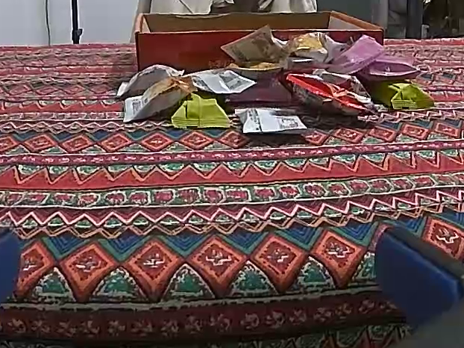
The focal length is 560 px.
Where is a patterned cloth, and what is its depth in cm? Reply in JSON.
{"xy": [180, 256], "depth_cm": 30.4}
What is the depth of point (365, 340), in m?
0.300
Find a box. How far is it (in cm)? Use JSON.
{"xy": [189, 44], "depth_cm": 68.5}
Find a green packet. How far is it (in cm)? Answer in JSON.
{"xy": [197, 111], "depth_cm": 53.7}
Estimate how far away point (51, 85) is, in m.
0.710
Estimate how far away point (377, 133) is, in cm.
50.8
